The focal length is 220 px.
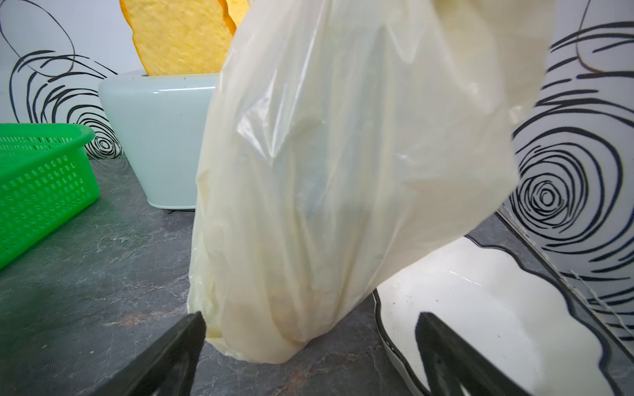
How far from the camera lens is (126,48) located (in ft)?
1.360

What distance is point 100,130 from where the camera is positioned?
49.4 centimetres

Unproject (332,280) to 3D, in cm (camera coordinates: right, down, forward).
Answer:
(1.1, 4.1, 11.5)

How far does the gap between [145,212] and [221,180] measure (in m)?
0.312

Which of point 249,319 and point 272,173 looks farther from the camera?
point 249,319

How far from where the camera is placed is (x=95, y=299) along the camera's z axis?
226mm

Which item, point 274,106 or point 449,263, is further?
point 449,263

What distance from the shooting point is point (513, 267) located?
0.602ft

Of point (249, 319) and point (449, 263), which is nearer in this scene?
point (249, 319)

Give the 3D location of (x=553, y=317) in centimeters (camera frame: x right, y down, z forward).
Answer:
(17.0, 7.9, 15.4)

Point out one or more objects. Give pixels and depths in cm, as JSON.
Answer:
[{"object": "white plate", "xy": [479, 308], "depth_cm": 19.0}]

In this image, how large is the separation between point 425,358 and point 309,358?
11.5 centimetres

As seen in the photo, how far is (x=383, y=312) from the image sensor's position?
18.7 cm

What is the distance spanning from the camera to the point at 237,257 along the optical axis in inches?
4.14

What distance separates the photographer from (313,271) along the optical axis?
0.361ft

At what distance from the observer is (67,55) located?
1.381ft

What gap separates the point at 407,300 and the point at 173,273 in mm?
244

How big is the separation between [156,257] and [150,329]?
0.087m
